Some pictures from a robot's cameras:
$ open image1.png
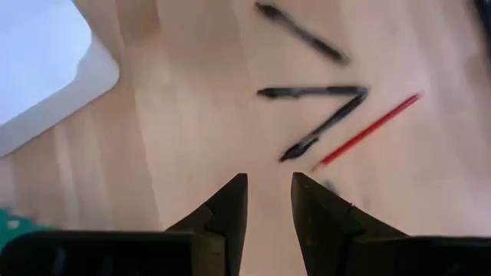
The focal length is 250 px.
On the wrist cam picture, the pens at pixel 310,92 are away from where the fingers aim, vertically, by 0.3 inches up.
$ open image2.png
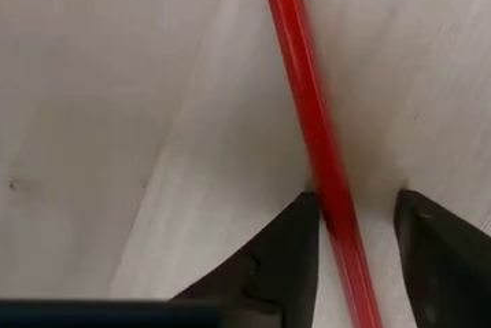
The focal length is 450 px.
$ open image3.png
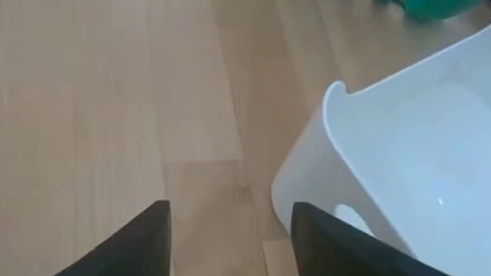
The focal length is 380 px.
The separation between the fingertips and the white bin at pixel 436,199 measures 7.0 inches.
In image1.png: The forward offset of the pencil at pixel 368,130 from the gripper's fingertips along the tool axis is 7.7 inches.
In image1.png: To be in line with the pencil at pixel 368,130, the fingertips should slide 5.5 inches right.
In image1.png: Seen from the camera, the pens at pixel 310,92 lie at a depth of 12.1 inches.
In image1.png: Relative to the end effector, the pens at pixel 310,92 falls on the right.
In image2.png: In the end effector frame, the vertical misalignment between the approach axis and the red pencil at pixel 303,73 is 1.4 inches up.
